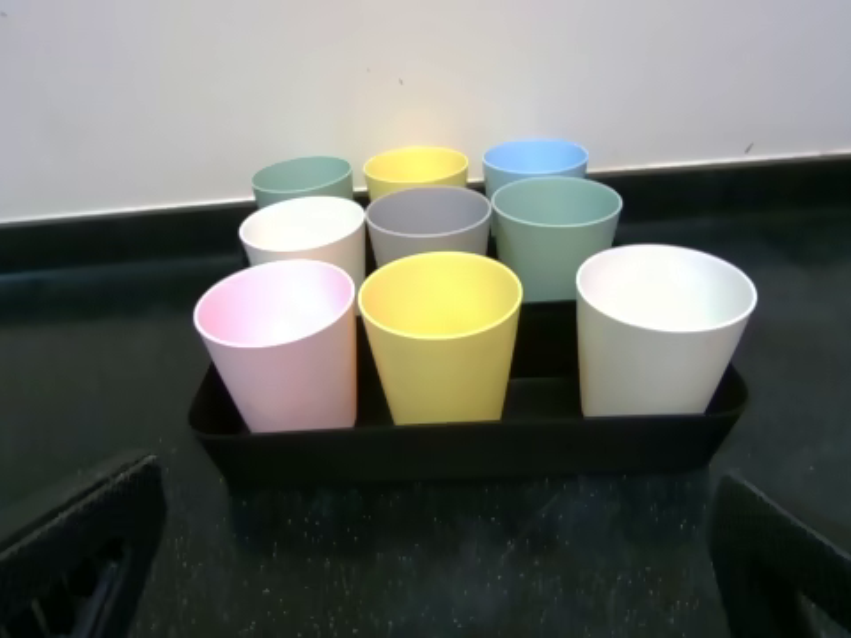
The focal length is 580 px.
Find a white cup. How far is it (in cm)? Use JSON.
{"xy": [663, 307], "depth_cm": 27.8}
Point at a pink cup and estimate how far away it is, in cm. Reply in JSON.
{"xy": [273, 316], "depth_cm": 29.6}
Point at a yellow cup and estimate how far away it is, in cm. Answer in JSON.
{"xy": [440, 298], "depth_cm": 29.7}
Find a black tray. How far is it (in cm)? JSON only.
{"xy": [543, 442], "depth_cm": 27.0}
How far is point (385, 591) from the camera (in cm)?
23.8
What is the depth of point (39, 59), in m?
0.438
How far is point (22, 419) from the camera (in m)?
0.353
